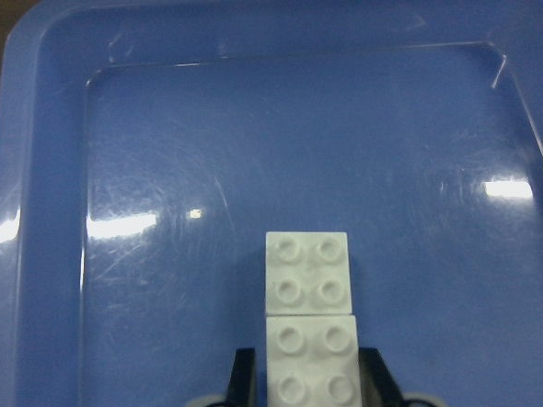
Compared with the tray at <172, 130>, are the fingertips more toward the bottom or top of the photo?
bottom
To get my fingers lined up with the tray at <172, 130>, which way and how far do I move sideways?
left: 6.1 centimeters
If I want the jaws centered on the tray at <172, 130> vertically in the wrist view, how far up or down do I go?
up: 9.7 centimeters
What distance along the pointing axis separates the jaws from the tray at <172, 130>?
approximately 5.2 centimeters
